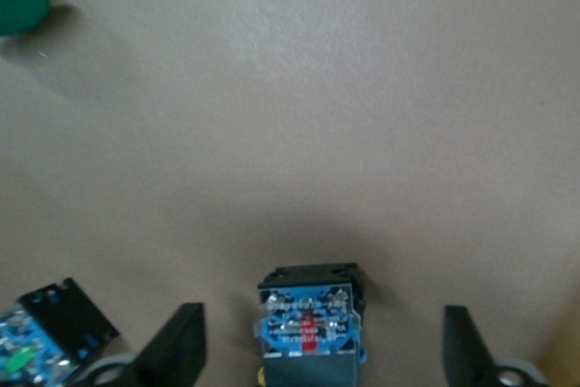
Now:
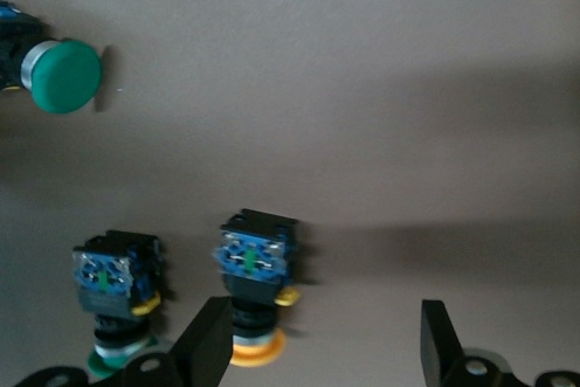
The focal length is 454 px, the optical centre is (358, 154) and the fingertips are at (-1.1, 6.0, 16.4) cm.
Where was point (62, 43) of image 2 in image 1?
out of view
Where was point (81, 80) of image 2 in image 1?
[5, 15]
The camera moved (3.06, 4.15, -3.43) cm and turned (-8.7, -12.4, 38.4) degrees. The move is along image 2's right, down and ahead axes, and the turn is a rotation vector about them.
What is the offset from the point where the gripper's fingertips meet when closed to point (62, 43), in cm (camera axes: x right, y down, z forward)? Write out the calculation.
Match in image 1: out of view, so can't triangulate
Depth by eye ≈ 21.4 cm
Right of the camera ≈ -14.1 cm
Down from the camera ≈ -5.3 cm
Offset = (right, down, depth) - fingertips = (-14.1, -5.3, 21.4) - (-1.1, 6.0, 16.4) = (-13.0, -11.3, 5.0) cm
Would the fingertips close on that exact spot? no
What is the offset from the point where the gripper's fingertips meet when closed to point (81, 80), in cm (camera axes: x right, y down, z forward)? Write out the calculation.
Match in image 1: (5, 15)
Lens distortion: small
Without the rotation = (5, 15) rotated by (8.7, 12.4, -38.4) degrees = (104, 162)
Parallax in y = 162 - 80 = 82 px
Pixels from centre = 162 - 154 = 8 px
Depth = (focal length · move down - pixels from centre · move ahead) / parallax = (454 · 4.15 - 8 · (-3.43)) / 82 = (1884.1 - (-27.44)) / 82 = 1911.54 / 82 = 23.3 cm
Right of the camera ≈ -14.4 cm
Down from the camera ≈ -3.9 cm
Offset = (right, down, depth) - fingertips = (-14.4, -3.9, 23.3) - (-1.1, 6.0, 16.4) = (-13.3, -9.9, 6.9) cm
Would the fingertips close on that exact spot? no
